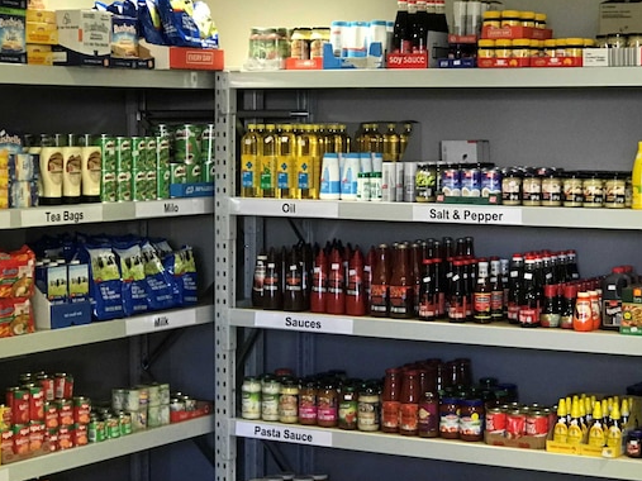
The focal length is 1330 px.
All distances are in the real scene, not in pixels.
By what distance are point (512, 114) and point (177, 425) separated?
194 cm

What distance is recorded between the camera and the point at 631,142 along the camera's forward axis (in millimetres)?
5294

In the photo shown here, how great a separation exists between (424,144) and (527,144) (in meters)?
0.48

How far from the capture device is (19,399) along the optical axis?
16.4ft

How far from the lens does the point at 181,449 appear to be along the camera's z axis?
21.2 feet

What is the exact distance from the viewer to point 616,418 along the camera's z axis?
491 centimetres

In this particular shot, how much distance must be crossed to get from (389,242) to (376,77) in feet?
2.82

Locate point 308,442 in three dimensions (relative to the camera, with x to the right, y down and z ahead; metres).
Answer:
(-0.05, 0.84, 5.57)

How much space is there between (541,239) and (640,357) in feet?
2.09

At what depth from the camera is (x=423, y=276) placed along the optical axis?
5372mm

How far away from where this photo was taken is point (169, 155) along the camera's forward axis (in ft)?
18.8

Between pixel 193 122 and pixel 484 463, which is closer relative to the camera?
pixel 484 463

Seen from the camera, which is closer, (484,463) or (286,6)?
(484,463)

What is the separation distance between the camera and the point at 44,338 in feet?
16.5

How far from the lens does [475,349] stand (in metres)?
5.72

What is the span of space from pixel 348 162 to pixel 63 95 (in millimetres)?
1374

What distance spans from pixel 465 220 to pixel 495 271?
0.28 metres

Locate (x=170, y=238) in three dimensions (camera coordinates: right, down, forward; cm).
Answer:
(-72, -1, 641)

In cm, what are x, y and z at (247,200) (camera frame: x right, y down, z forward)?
(-31, -17, 570)

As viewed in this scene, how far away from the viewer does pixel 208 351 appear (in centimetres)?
638
